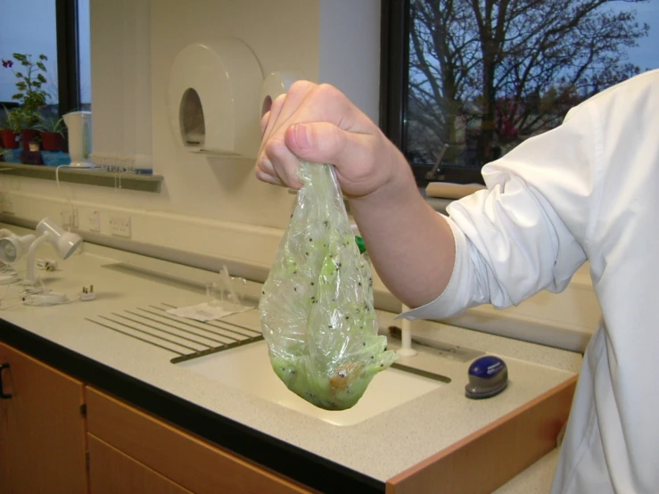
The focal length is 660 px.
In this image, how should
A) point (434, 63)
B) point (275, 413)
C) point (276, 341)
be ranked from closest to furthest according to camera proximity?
1. point (276, 341)
2. point (275, 413)
3. point (434, 63)

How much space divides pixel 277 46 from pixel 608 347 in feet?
4.55

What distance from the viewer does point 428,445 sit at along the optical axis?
3.35 ft

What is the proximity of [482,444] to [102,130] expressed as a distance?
2068 mm

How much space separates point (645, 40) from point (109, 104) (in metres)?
1.91

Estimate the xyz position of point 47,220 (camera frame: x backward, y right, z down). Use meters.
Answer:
(-2.14, -0.91, -0.08)

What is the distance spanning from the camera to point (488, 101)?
1785mm

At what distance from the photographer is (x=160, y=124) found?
2.34 meters

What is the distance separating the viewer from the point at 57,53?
340cm

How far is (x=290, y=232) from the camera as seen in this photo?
2.26 feet

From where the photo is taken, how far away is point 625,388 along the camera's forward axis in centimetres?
72

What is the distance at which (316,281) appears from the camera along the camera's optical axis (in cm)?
69

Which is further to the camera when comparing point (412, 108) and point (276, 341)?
point (412, 108)

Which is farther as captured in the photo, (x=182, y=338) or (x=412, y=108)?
(x=412, y=108)

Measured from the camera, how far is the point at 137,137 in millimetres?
2447

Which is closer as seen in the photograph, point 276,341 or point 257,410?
point 276,341

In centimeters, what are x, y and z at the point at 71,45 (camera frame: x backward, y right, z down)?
(-335, -130, -101)

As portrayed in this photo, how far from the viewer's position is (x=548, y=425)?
1.23m

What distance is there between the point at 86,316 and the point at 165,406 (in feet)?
2.08

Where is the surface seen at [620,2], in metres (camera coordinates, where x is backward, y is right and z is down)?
(-1.52, 0.67, -0.56)

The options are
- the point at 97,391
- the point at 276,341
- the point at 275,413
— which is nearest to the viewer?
the point at 276,341

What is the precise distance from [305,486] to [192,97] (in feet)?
4.41

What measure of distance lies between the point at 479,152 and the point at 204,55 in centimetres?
82
